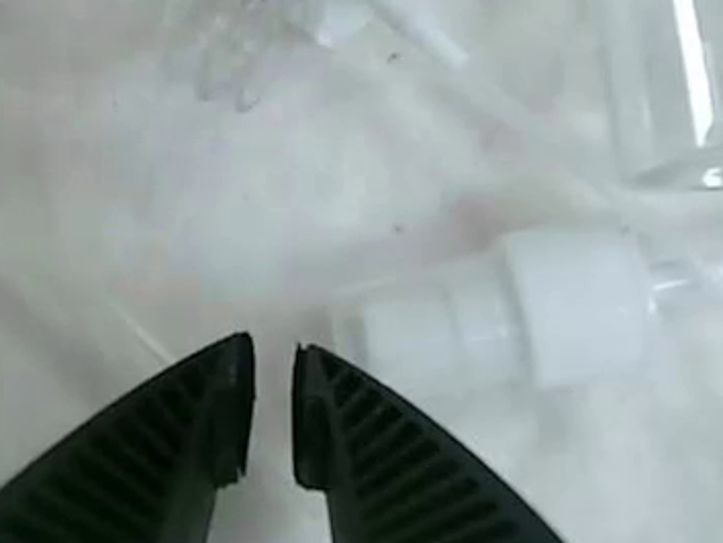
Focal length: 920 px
what is distance of point (x=319, y=470) to the camera
Answer:
12.7 cm
Depth to point (x=274, y=515), please.
Answer:
16.6 cm
Checking: how far is point (x=397, y=88) from point (x=687, y=27)?
Answer:
5.3 cm
Is the gap between the camera and point (x=139, y=274) smaller than 9 cm?
Answer:
no
Point (x=50, y=399) and point (x=182, y=417): which is further from the camera?
Answer:
point (x=50, y=399)
Guess how far point (x=687, y=27) is from the lens.
Answer:
16.7 cm
Give me the depth of point (x=397, y=88).
Answer:
16.8 cm
